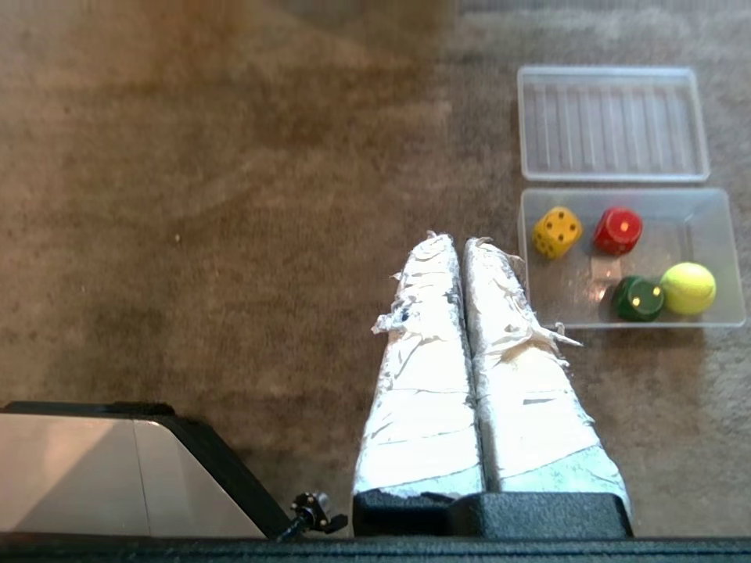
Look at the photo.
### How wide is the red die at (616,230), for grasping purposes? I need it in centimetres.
Approx. 5.6 cm

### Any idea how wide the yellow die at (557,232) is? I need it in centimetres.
Approx. 6.8 cm

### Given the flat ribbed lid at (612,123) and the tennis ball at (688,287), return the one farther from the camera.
The flat ribbed lid

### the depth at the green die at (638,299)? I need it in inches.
Approx. 25.3 in

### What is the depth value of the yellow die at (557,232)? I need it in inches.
Approx. 26.0 in

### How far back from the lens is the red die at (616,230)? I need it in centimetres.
Approx. 66.5 cm

